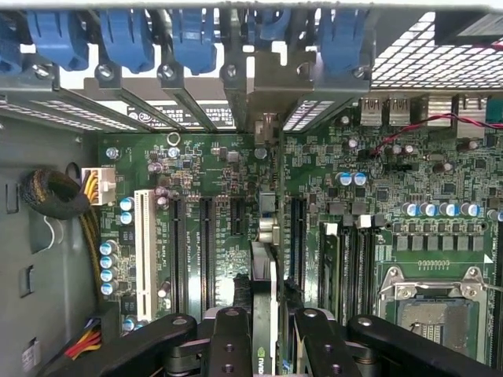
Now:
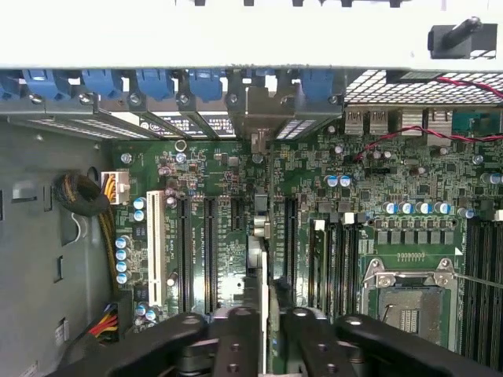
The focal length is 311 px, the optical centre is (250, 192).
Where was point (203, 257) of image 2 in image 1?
[199, 264]
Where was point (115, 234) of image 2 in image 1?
[100, 239]
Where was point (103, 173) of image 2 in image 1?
[83, 170]
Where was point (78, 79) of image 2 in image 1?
[32, 46]
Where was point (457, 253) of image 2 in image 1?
[486, 261]
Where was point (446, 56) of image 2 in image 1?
out of view
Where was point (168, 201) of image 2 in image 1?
[159, 201]
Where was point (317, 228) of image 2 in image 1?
[328, 232]
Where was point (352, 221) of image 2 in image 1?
[369, 225]
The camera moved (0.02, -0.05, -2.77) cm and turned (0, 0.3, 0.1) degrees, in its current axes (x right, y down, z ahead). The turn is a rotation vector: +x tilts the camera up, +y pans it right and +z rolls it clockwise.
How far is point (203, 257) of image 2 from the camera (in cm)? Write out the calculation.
Match in image 1: (199, 264)
Lens distortion: small
Corrected for the turn = (199, 264) rotated by (0, -0.3, -0.1) degrees = (197, 264)
Parallax in y = 264 − 257 = 7 px, too small to triangulate
Estimated depth ≈ 24.0 cm
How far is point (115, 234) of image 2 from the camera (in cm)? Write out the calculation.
Match in image 1: (100, 239)
Lens distortion: small
Corrected for the turn = (100, 239) rotated by (0, -0.3, -0.1) degrees = (98, 239)
Parallax in x = 98 − 115 = -17 px
Pixels from centre = 98 − 250 = -152 px
Depth = (focal length × move right − pixels from centre × move ahead) ÷ parallax = (311 × 0.02 − (-152) × (-2.77)) ÷ (-17) = (6.22 − 421.04) ÷ (-17) = -414.82 ÷ (-17) = 24.4 cm
